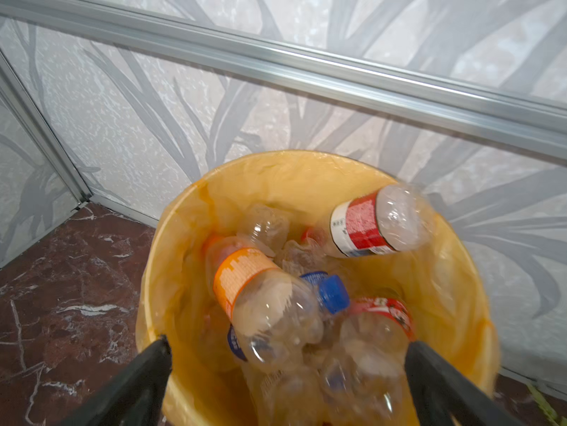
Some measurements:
measured fingertip distance to the bottle seen at <382, 222>: 16.5cm.
finger-to-bin seen at <302, 182> gap: 23.5cm.
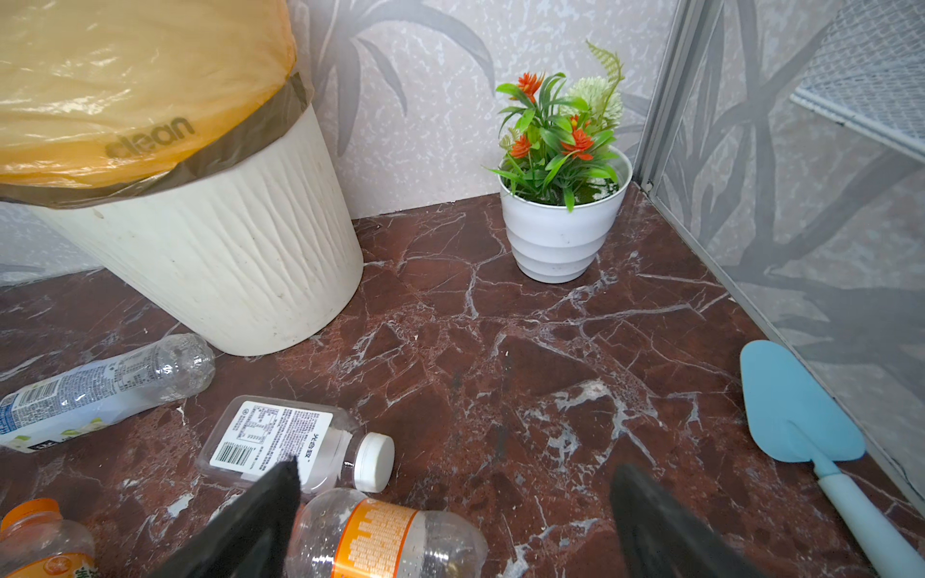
measured fingertip distance to the orange-label bottle seen at <367, 557>: 15.3cm.
finger-to-blue scoop seen at <801, 428> gap: 31.8cm.
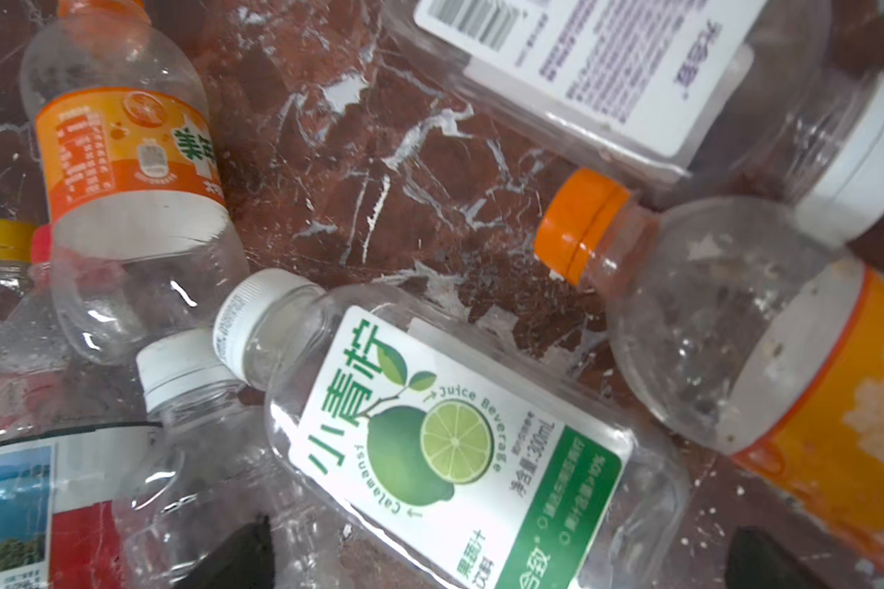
measured fingertip distance to the white barcode label seen at <465, 7>: 13.9cm.
finger-to-green lime label seen at <436, 442> gap: 5.2cm.
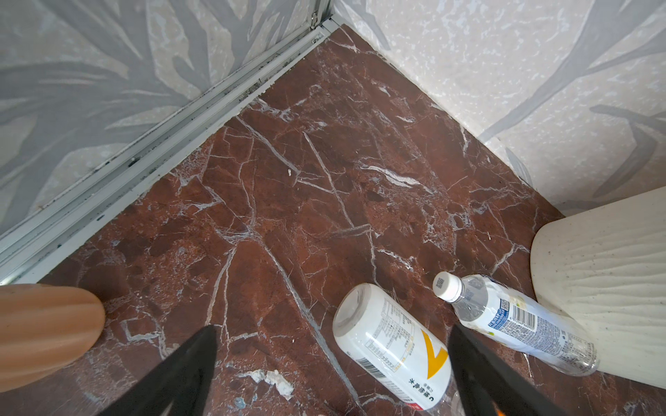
measured fingertip distance to the white-capped bottle seen at <493, 309>: 25.5cm.
finger-to-white barcode label seen at <366, 364> gap: 14.7cm.
